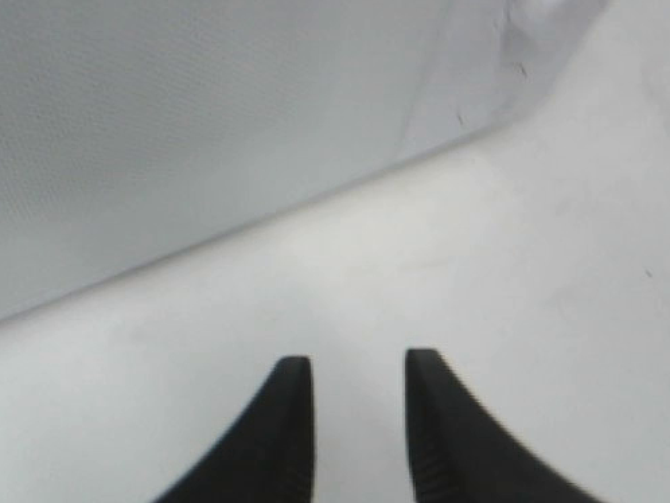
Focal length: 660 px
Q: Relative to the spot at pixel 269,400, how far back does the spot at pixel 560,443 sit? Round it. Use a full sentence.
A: The distance from the camera to the spot at pixel 560,443 minus the distance to the spot at pixel 269,400 comes out to 7 in.
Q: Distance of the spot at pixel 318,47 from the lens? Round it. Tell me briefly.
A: The spot at pixel 318,47 sits 8 in from the camera.
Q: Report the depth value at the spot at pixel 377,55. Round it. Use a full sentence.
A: The camera sees the spot at pixel 377,55 at a depth of 9 in.
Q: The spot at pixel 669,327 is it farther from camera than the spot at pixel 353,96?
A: Yes
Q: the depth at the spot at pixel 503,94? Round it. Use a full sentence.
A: The spot at pixel 503,94 is at a depth of 13 in.
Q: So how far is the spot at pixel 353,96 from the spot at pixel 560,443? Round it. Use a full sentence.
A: The distance from the spot at pixel 353,96 to the spot at pixel 560,443 is 6 in.
